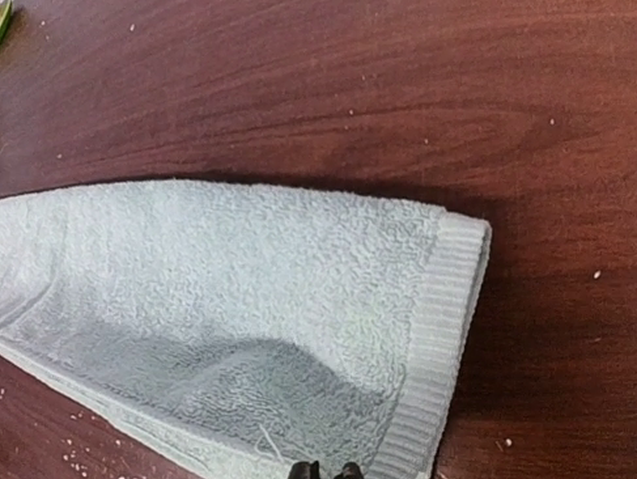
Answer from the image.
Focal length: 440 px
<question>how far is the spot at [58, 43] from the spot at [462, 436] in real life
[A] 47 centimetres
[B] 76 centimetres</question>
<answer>A</answer>
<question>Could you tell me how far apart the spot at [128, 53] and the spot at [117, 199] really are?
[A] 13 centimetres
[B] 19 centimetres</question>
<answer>A</answer>
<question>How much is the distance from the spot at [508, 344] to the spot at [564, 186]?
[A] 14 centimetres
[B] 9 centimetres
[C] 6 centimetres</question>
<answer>C</answer>
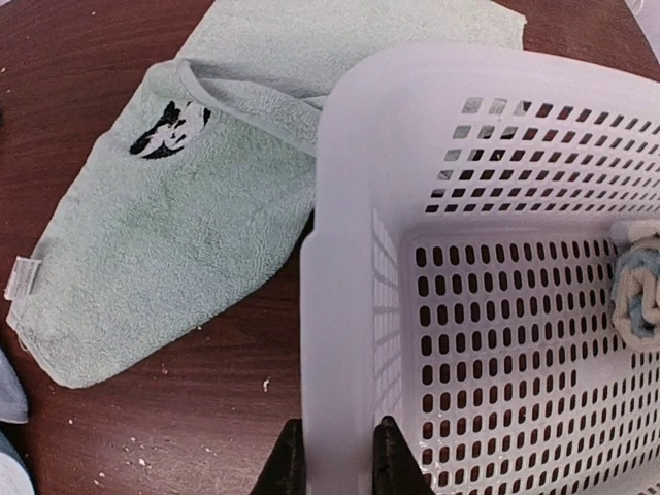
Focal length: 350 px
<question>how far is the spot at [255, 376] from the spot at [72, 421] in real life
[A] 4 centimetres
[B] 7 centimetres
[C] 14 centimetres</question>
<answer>C</answer>
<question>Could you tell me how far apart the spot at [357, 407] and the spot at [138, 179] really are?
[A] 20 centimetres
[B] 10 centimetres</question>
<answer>A</answer>
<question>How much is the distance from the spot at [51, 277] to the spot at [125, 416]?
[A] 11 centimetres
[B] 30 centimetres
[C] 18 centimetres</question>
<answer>A</answer>
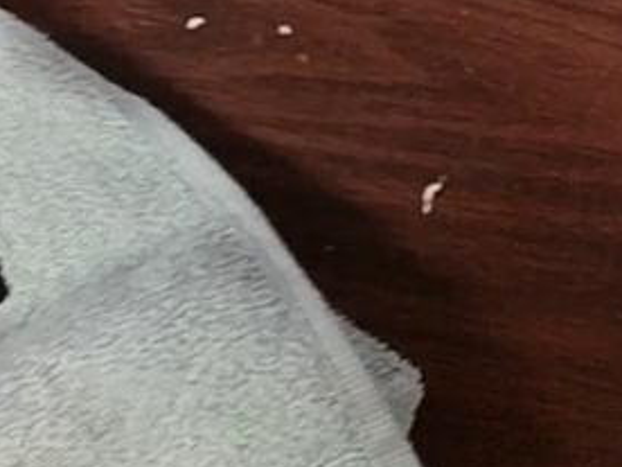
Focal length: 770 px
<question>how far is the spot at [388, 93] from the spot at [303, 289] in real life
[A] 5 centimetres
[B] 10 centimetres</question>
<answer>A</answer>
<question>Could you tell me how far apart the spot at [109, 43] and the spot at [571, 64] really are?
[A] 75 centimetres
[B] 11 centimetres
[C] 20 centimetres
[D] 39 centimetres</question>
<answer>B</answer>
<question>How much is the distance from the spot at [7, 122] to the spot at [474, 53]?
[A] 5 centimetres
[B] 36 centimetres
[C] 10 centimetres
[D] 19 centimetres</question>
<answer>C</answer>
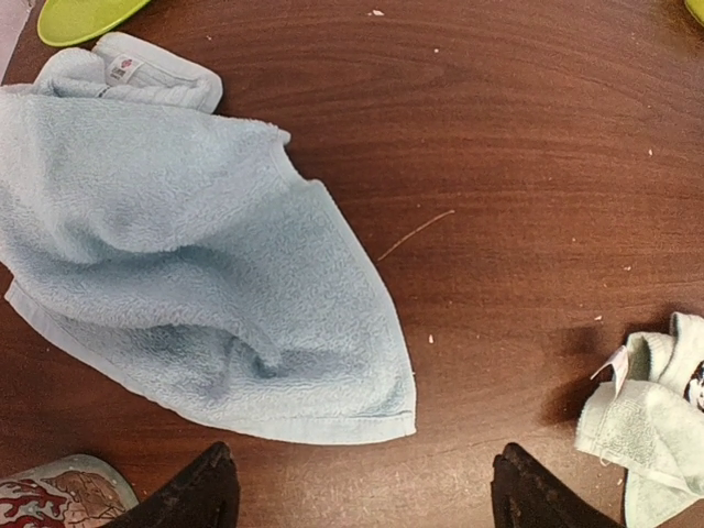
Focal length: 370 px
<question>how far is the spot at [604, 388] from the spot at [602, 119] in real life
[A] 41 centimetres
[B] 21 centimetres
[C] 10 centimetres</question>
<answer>B</answer>
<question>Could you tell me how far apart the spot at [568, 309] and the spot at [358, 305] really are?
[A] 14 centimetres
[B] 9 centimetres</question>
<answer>A</answer>
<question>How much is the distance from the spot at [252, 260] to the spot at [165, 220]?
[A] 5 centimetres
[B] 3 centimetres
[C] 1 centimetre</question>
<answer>A</answer>
